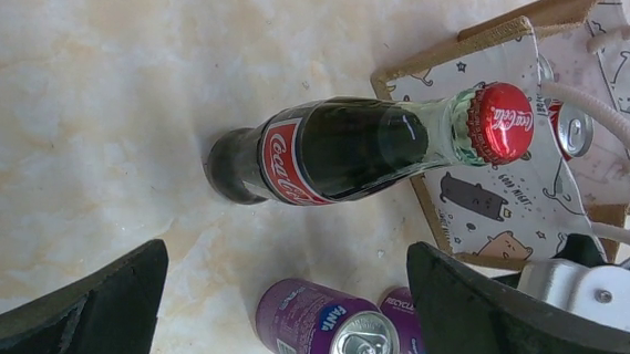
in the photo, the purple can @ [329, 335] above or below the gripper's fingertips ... Below
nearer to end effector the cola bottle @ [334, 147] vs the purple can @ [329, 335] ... The cola bottle
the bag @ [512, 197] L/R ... Right
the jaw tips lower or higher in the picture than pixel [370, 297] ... Higher
